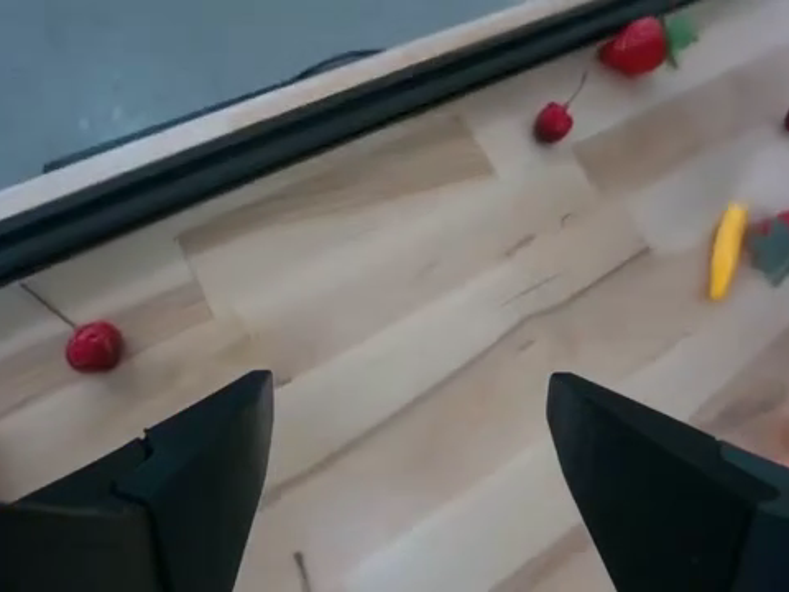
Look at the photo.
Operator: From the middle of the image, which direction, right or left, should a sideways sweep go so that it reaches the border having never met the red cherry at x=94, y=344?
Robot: Right
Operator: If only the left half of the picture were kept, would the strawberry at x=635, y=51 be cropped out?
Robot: Yes
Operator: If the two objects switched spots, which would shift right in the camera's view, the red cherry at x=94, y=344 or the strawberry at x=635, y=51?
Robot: The red cherry
